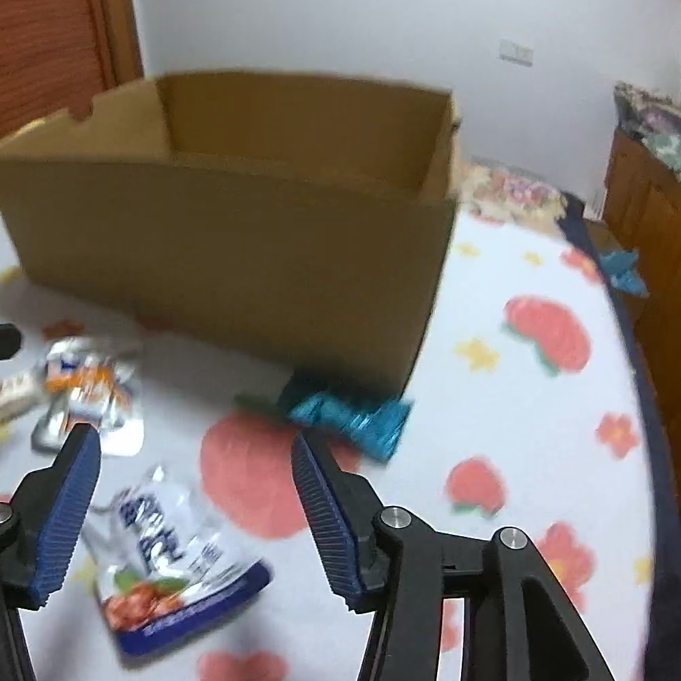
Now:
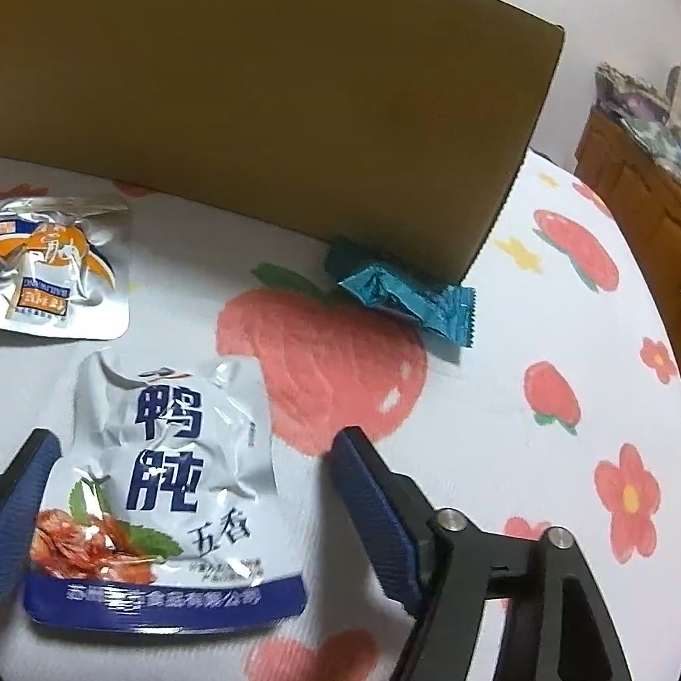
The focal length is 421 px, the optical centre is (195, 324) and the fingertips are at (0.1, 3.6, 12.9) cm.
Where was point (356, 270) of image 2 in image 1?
[302, 401]
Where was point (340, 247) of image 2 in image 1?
[297, 377]
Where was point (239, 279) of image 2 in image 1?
[221, 406]
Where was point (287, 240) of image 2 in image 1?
[260, 371]
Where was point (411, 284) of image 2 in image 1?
[347, 408]
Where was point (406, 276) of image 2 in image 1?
[344, 401]
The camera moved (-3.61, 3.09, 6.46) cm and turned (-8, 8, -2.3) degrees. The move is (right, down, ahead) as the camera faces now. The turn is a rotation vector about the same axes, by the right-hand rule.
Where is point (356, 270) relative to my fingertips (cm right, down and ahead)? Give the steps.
In image 1: (302, 401)
Lens distortion: small
Without the rotation = (302, 401) rotated by (8, -8, 2.3) degrees = (238, 343)
Shift in x = 238 − 356 = -118 px
Pixels from centre = 238 − 195 = 43 px
Depth = (focal length × move right − pixels from centre × move ahead) / shift = (421 × (-3.61) − 43 × 6.46) / (-118) = (-1519.81 − 277.78) / (-118) = -1797.59 / (-118) = 15.2 cm
Right of the camera ≈ 6.2 cm
Down from the camera ≈ -2.1 cm
From the fingertips = (right, down, depth) − fingertips = (6.2, -2.1, 15.2) − (0.1, 3.6, 12.9) = (6.1, -5.7, 2.3) cm
Between the fingers? no
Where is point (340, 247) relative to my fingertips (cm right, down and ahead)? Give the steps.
In image 1: (297, 377)
Lens distortion: small
Without the rotation = (297, 377) rotated by (8, -8, 2.3) degrees = (235, 320)
Shift in x = 235 − 340 = -105 px
Pixels from centre = 235 − 195 = 40 px
Depth = (focal length × move right − pixels from centre × move ahead) / shift = (421 × (-3.61) − 40 × 6.46) / (-105) = (-1519.81 − 258.4) / (-105) = -1778.21 / (-105) = 16.9 cm
Right of the camera ≈ 6.2 cm
Down from the camera ≈ -3.3 cm
From the fingertips = (right, down, depth) − fingertips = (6.2, -3.3, 16.9) − (0.1, 3.6, 12.9) = (6.1, -6.9, 4.0) cm
Between the fingers? no
